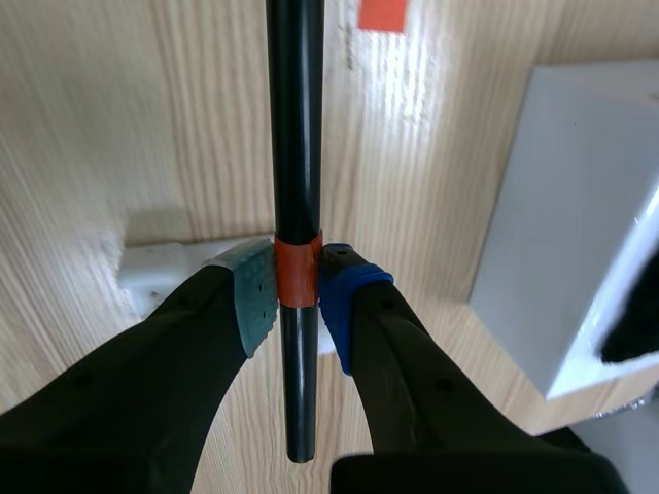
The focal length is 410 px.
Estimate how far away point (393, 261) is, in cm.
23.5
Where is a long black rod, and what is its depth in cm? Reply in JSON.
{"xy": [296, 21], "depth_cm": 8.0}
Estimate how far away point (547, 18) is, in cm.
17.5
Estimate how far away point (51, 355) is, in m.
0.202
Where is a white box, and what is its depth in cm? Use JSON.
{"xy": [573, 236], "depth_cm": 17.7}
